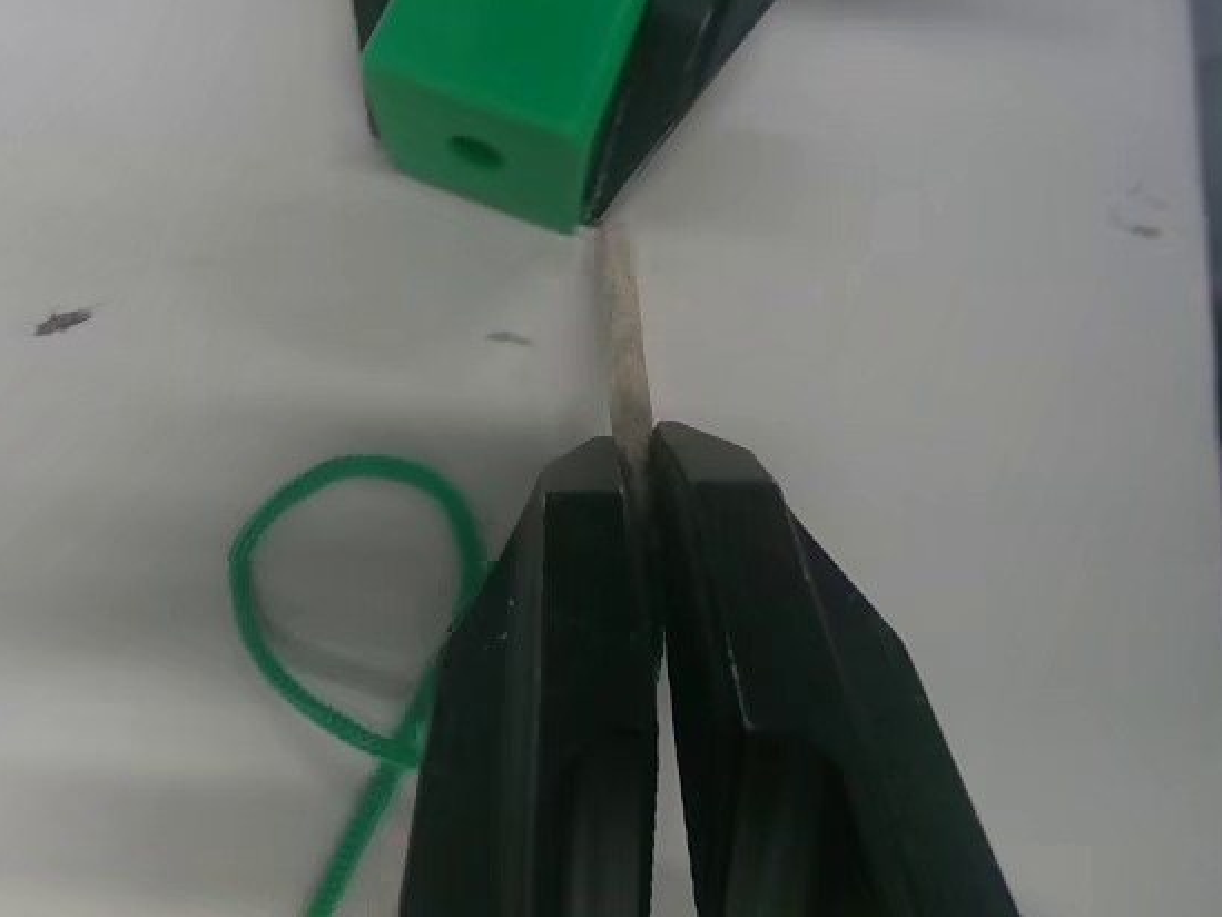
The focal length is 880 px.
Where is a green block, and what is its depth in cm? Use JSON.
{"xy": [497, 50], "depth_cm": 10.6}
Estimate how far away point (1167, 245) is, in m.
0.137
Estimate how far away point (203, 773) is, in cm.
10.9
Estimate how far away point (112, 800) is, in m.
0.108
